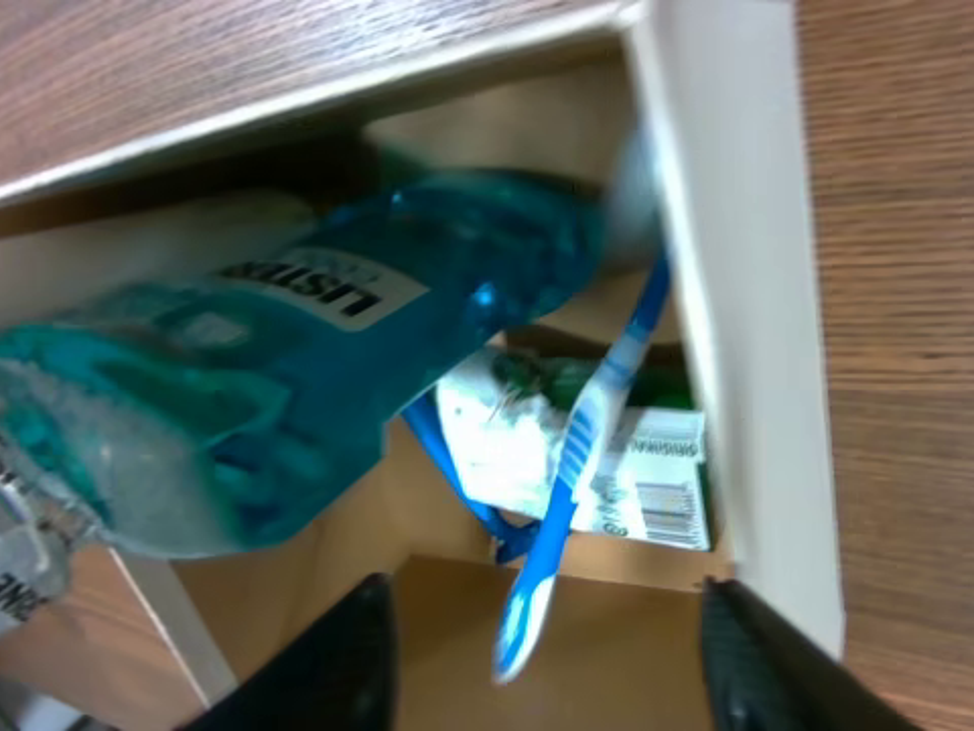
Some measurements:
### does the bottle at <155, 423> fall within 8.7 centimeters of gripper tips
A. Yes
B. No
A. Yes

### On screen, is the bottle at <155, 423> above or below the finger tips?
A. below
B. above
B. above

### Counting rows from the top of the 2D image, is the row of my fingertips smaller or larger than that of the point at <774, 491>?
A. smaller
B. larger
B. larger

